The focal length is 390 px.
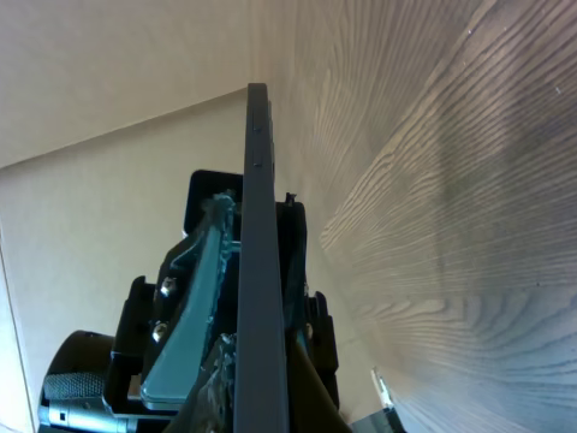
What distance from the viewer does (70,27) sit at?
1.838 feet

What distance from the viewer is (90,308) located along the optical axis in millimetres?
854

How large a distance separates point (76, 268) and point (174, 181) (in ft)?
0.997

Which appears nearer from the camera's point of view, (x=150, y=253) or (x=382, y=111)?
(x=382, y=111)

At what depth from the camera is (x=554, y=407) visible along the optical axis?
302 millimetres

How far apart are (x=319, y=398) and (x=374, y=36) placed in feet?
1.089

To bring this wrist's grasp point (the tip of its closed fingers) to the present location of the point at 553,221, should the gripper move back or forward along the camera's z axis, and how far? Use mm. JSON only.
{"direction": "forward", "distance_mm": 138}

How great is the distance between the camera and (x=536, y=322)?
0.927 feet

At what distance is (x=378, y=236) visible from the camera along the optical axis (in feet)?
1.689

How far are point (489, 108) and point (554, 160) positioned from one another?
0.166 feet

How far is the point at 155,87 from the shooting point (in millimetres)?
772

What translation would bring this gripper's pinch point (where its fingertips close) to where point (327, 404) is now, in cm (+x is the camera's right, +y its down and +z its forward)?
(1.1, -0.4, -3.2)

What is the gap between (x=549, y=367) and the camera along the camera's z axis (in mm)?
289

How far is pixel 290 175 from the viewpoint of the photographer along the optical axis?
0.884 metres

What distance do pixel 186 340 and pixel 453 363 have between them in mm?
404

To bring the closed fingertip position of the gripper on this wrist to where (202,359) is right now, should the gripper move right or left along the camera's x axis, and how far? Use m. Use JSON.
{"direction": "left", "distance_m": 0.026}

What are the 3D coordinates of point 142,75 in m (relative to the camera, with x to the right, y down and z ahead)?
(-0.277, -0.267, 0.722)

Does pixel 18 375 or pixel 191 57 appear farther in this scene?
pixel 18 375

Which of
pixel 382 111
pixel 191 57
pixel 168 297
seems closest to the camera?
pixel 168 297

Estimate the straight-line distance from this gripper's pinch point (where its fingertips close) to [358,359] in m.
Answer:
0.803

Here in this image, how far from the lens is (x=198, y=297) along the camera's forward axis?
12.7cm

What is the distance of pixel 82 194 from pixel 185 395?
910 mm

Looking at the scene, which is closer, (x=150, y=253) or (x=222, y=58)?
(x=222, y=58)

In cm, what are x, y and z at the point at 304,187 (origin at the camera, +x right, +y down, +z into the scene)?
(3.2, -6.0, 80.4)

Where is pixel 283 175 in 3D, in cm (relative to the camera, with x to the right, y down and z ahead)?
(-1.4, -10.2, 96.1)

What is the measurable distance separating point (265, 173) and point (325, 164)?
50.2 centimetres

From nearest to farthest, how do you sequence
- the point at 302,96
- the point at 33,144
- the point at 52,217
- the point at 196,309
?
the point at 196,309 < the point at 302,96 < the point at 33,144 < the point at 52,217
